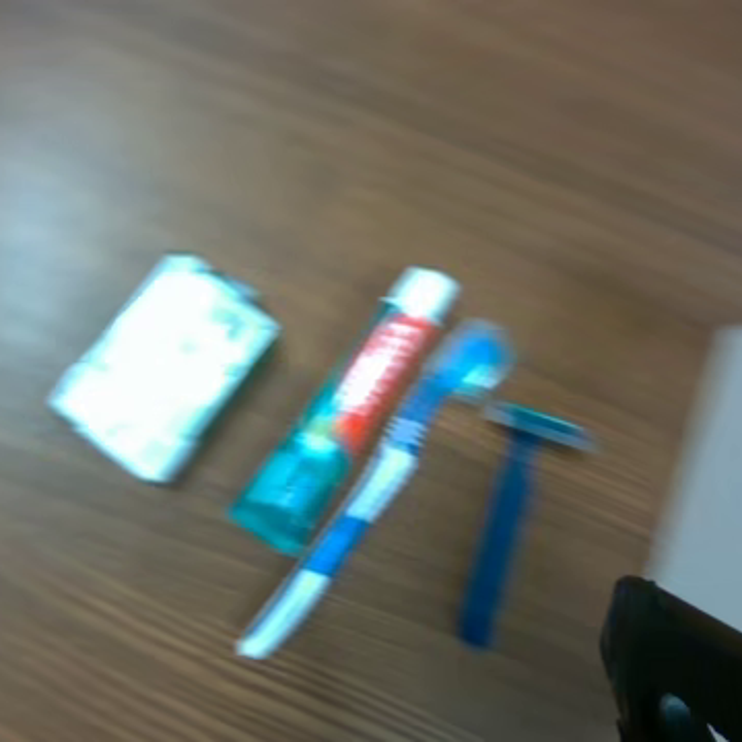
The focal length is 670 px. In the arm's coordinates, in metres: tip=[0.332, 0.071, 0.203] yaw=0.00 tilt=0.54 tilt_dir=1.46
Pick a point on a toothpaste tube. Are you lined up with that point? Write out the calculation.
Toothpaste tube: at (279, 506)
Going straight down, the gripper lands at: (254, 484)
Offset right in the picture: about 0.011 m
Offset up in the picture: about -0.009 m
Picture right, in the arm's axes = (cos(yaw), sin(yaw)) = (cos(0.00), sin(0.00)) = (1.000, 0.000)
Picture up, in the arm's axes = (-sin(yaw), cos(yaw)) = (0.000, 1.000)
Move = offset right * picture right + offset up * picture up = 0.011 * (1.000, 0.000) + (-0.009) * (0.000, 1.000) = (0.011, -0.009) m
Goal = tip + move = (0.332, 0.071) + (0.011, -0.009) = (0.343, 0.062) m
Length of the move = sqrt(0.011^2 + (-0.009)^2) = 0.014 m
Lined up (within 0.02 m)? 0.014 < 0.02, so yes
